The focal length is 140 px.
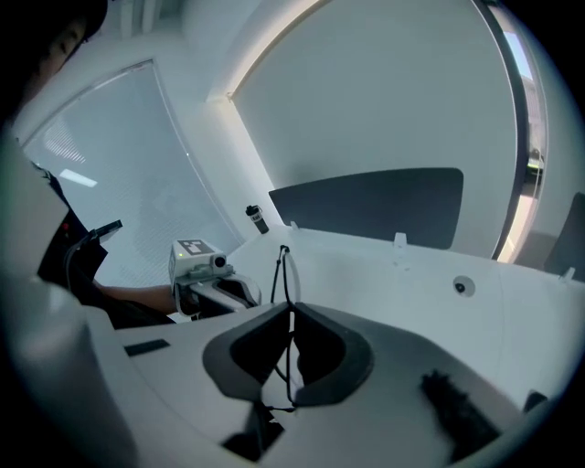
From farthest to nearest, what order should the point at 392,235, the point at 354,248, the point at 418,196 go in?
the point at 354,248 > the point at 392,235 > the point at 418,196

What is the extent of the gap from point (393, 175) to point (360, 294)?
33.7cm

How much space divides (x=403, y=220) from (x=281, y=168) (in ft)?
2.522

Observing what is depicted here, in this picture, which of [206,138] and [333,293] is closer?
[333,293]

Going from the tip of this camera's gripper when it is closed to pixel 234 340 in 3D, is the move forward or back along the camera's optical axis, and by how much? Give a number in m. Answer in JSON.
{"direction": "back", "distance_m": 0.053}

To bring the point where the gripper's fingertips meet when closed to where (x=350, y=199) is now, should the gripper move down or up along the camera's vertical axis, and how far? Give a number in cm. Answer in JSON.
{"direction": "up", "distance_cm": 17.2}

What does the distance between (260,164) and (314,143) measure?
1.550 ft

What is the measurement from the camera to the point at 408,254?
14.51 inches

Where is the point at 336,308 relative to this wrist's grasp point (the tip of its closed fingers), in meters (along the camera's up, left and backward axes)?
(-0.147, -0.122, -0.231)

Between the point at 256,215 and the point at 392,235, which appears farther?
the point at 256,215

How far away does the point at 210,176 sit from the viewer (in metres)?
0.764

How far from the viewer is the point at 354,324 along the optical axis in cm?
6.7

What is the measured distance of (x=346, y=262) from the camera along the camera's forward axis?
0.458m

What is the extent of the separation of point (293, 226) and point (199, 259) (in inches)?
25.08

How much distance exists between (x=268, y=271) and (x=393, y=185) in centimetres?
55.6

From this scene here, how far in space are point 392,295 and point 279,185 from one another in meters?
0.943

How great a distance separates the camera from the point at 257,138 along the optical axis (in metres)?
0.824

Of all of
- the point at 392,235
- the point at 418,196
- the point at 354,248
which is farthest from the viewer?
the point at 354,248

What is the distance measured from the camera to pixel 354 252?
0.481 m

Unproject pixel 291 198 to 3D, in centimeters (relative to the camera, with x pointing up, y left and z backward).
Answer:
(17.7, 1.4, -67.5)

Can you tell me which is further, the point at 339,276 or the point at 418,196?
the point at 339,276

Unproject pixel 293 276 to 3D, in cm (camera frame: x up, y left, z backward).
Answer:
(-15.9, 0.0, -50.5)

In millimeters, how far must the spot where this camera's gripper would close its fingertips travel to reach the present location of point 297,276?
405

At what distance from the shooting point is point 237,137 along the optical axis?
2.592 feet

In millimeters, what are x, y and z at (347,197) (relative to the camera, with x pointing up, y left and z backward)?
(127, -188, -455)

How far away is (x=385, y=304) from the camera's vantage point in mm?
289

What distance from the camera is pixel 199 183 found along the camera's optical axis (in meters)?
0.735
